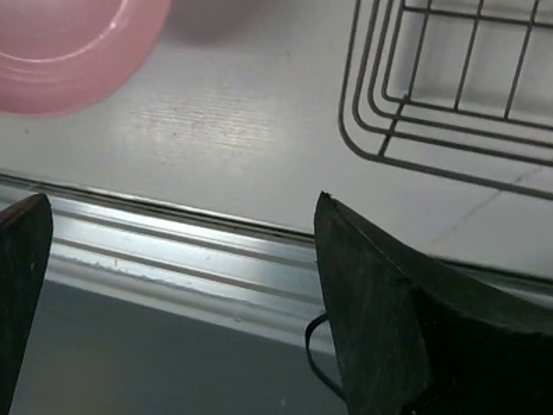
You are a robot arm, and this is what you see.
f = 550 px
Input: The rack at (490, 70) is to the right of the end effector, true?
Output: yes
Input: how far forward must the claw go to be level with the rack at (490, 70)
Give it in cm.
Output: 19.2 centimetres
